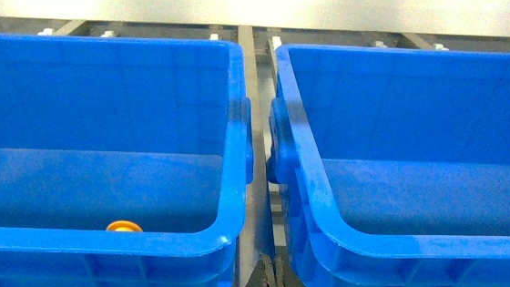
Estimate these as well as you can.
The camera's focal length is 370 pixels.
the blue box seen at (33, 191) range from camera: 457 mm
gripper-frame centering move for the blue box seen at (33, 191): left: 274 mm and down: 161 mm
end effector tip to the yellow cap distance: 298 mm
